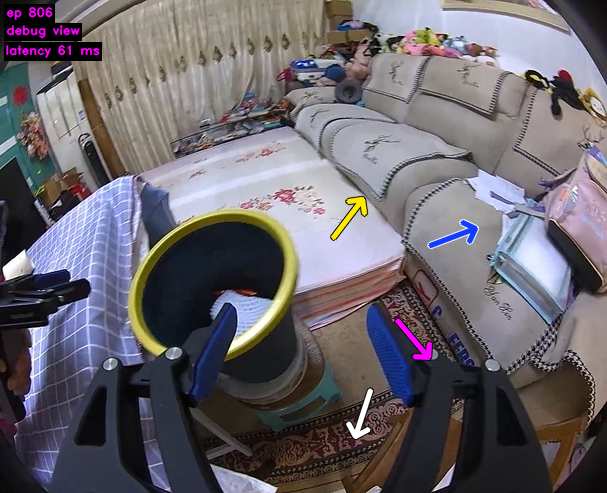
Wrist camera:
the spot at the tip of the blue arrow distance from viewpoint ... 53 centimeters
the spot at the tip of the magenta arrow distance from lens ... 7 centimeters
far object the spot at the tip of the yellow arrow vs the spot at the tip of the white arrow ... The spot at the tip of the yellow arrow
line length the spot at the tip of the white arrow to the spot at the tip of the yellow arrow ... 104 centimeters
